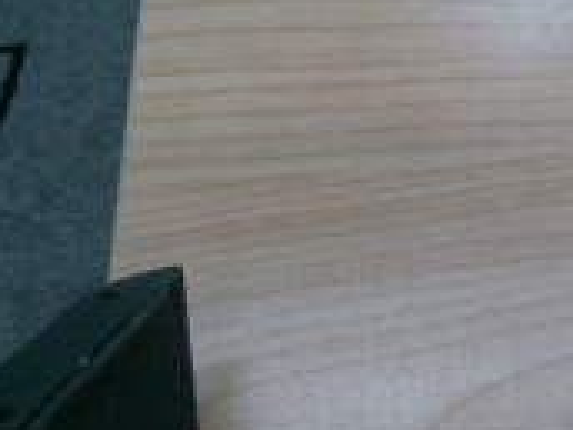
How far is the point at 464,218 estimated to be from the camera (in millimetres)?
118

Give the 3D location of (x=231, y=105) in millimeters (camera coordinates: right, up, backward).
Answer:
(-9, 20, -138)

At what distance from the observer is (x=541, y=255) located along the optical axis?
4.43 inches

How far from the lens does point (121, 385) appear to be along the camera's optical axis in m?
0.078

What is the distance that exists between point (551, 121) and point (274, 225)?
53mm

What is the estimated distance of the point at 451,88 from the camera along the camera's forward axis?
5.28 inches

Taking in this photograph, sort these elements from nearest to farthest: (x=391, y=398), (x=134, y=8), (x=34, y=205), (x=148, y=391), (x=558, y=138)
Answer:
(x=148, y=391) < (x=391, y=398) < (x=558, y=138) < (x=34, y=205) < (x=134, y=8)

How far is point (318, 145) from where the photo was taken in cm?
13.1

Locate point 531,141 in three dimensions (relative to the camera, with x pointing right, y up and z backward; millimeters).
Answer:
(44, 13, -125)

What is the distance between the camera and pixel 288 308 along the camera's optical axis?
0.375 feet

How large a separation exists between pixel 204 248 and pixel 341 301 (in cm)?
2.5

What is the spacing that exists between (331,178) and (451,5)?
48 millimetres

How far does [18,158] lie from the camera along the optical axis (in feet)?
3.710

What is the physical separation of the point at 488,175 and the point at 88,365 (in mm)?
75

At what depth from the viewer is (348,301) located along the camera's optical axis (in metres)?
0.114

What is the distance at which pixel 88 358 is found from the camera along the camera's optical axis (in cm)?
7.5

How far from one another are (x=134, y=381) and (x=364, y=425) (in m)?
0.037

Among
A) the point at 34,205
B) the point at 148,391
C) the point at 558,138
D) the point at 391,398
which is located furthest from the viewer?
the point at 34,205

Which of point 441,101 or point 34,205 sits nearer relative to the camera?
point 441,101

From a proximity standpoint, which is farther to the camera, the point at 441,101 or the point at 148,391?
the point at 441,101

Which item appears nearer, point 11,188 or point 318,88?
point 318,88

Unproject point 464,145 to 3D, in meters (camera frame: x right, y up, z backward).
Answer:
(0.032, 0.013, -0.126)

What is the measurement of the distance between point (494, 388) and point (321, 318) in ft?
0.094
